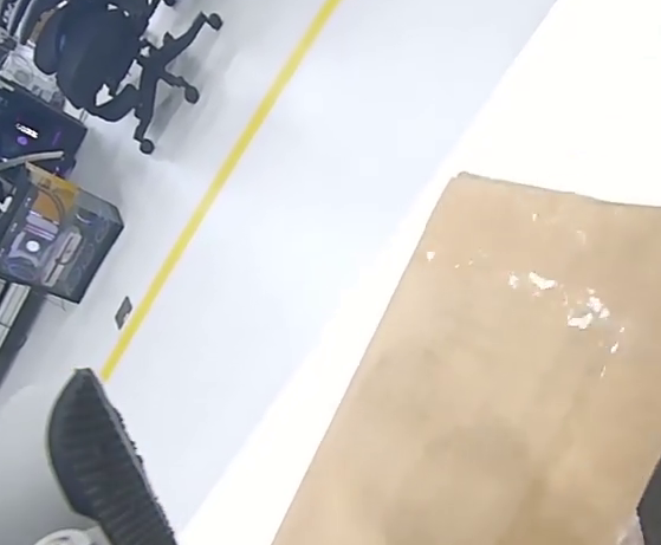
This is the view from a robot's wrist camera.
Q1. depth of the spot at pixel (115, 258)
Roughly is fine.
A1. 2.7 meters

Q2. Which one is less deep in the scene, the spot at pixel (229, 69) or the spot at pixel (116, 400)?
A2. the spot at pixel (116, 400)

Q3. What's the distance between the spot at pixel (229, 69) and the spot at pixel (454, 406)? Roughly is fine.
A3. 2.6 meters

